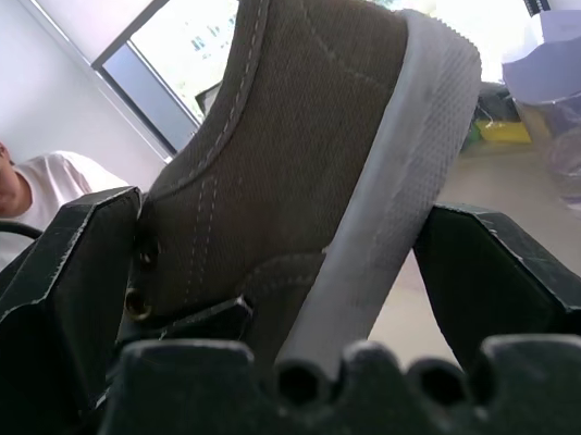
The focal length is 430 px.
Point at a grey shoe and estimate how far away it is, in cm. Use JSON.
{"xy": [306, 183], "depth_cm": 9.3}
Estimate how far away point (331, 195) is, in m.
0.093
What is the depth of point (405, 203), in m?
0.091
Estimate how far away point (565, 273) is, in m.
0.064
